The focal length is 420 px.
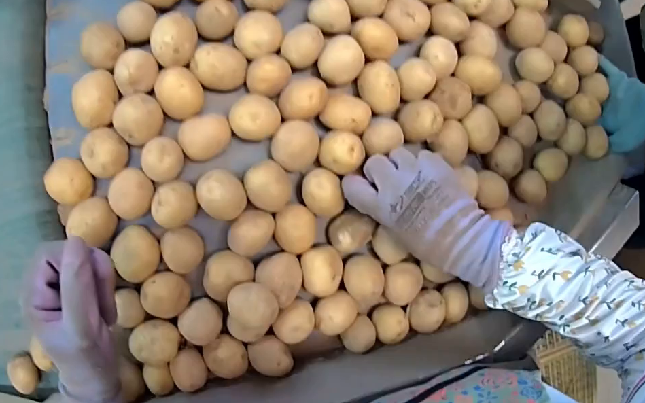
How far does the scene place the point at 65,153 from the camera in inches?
14.88

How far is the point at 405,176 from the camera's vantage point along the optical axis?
0.351 m

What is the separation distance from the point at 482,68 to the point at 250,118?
0.254 m

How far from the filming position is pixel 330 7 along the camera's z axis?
1.259 feet

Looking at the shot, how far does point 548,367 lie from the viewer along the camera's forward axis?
1069 mm

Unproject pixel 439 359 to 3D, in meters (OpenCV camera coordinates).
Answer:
(0.114, 0.157, 0.385)

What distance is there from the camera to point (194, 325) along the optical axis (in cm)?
38.1

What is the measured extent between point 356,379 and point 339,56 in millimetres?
309

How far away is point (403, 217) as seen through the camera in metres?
0.346

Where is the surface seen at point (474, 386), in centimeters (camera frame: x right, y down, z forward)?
(10.8, 13.5, 27.0)

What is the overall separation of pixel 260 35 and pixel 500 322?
15.71 inches

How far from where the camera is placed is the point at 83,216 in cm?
34.8

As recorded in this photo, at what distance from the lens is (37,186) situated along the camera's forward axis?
34.3 cm

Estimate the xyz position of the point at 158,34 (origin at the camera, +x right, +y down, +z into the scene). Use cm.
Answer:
(-15.5, -15.3, 34.8)

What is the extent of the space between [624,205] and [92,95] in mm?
580

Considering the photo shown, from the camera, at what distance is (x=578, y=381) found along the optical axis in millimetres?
1077

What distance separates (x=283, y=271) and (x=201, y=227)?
94mm
